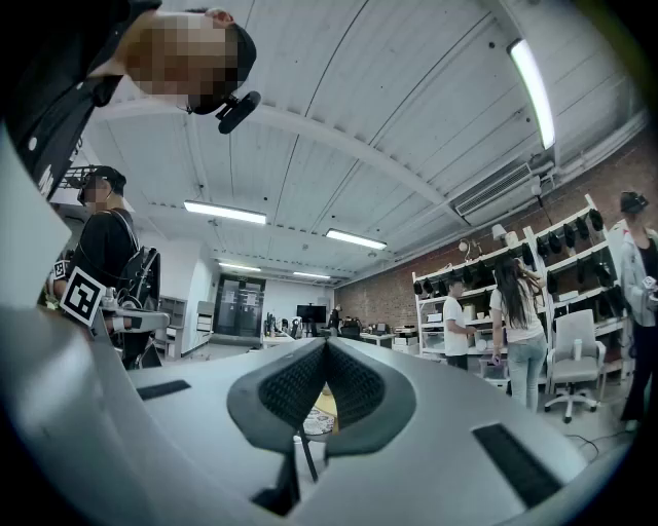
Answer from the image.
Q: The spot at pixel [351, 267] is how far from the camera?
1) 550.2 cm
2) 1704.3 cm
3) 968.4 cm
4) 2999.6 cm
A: 1)
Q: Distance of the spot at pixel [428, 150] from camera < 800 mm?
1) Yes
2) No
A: 2)
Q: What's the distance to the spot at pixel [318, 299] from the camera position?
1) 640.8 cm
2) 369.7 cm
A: 1)
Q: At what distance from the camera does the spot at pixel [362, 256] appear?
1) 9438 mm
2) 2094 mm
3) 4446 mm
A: 3)
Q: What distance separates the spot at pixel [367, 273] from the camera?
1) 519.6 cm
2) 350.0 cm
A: 1)
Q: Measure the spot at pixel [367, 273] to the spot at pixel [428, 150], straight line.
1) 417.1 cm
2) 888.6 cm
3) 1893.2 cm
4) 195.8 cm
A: 1)
